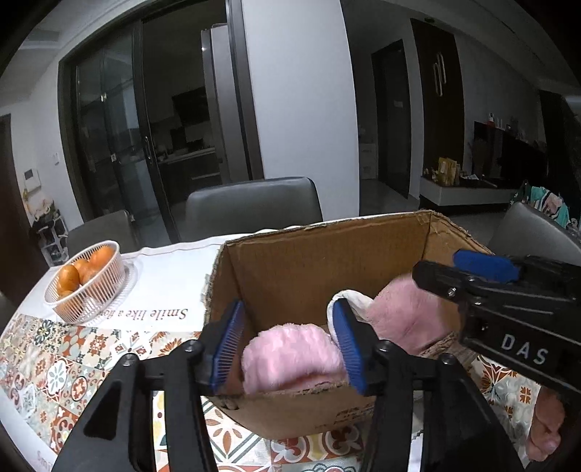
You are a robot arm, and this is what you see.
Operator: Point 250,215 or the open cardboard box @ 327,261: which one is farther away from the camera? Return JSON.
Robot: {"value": "point 250,215"}
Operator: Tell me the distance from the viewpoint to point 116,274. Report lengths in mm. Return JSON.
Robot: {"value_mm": 394}
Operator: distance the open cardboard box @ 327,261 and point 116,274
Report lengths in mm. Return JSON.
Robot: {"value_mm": 461}
